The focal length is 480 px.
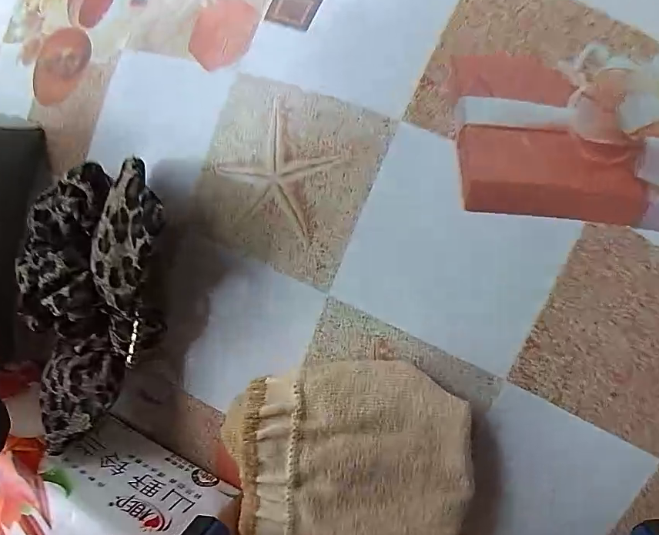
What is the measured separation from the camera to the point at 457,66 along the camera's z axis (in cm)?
13.9

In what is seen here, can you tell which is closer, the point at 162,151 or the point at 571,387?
the point at 571,387

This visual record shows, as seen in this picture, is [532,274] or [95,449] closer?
[532,274]

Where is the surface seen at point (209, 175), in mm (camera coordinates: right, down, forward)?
(-46, -36, 174)

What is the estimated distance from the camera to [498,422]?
146 mm

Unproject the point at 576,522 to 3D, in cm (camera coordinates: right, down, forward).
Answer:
(8.9, 9.1, 13.8)

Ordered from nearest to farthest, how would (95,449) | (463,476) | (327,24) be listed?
(463,476) < (327,24) < (95,449)

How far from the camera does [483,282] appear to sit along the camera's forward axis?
5.65 inches

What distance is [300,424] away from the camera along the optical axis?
0.14 metres

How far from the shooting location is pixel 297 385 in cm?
14.9

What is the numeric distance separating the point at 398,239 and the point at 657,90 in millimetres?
99

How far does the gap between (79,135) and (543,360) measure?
218mm

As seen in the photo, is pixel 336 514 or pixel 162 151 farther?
pixel 162 151

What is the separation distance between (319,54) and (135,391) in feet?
0.52

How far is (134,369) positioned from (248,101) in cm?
12.2

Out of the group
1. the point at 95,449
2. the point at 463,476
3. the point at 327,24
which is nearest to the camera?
the point at 463,476

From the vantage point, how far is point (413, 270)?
151 millimetres

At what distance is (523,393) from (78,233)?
0.17 metres

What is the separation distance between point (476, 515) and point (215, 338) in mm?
121

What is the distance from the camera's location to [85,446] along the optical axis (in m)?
0.18

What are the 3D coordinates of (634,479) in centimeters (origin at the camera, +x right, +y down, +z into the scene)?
(10.7, 7.1, 12.9)

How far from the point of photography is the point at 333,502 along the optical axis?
0.14 metres

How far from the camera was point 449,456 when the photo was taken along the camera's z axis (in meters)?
0.13
